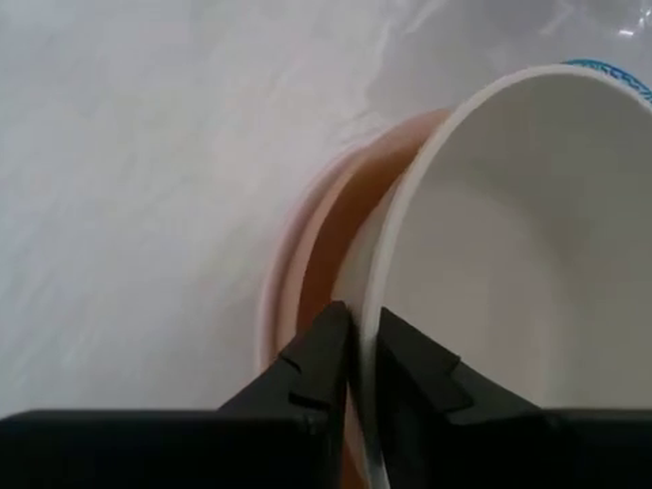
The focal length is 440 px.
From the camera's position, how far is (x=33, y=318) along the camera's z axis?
0.211 metres

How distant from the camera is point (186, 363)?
226 mm

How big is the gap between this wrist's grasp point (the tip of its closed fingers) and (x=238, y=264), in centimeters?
15.4

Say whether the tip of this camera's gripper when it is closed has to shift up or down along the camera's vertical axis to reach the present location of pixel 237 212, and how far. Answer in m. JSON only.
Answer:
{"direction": "up", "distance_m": 0.038}

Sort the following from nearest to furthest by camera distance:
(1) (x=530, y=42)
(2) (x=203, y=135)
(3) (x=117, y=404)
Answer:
(3) (x=117, y=404)
(2) (x=203, y=135)
(1) (x=530, y=42)

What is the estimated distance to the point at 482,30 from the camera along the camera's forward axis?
1.251ft

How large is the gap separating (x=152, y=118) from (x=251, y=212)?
0.274ft

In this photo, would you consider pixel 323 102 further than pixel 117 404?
Yes

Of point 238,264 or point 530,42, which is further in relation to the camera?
point 530,42

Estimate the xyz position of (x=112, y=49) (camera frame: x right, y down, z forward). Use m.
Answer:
(-0.134, -0.122, 0.271)

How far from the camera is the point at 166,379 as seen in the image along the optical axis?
22.0 centimetres

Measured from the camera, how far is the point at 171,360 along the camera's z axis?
0.735ft

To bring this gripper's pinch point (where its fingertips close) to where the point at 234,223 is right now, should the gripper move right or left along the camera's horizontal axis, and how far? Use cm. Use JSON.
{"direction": "left", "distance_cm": 6.2}

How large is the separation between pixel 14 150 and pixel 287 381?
0.808 ft

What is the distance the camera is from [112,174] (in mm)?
246

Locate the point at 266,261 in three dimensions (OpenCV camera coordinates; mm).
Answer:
(-35, 10, 257)

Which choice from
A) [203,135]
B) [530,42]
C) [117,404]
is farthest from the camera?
[530,42]

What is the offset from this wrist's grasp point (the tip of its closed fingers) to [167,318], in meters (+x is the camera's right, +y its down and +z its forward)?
(-0.091, 0.020, 0.121)

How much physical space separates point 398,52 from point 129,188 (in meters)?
0.227

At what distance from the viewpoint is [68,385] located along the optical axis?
0.207m

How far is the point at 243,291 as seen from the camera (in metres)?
0.248

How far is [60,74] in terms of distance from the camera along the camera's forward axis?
25.6cm

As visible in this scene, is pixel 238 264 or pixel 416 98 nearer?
pixel 238 264

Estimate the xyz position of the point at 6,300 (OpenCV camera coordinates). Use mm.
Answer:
(-158, 28, 210)

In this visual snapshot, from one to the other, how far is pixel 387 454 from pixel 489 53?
37.7 cm

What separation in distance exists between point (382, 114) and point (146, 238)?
18.5 cm

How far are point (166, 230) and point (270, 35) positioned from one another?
0.163 m
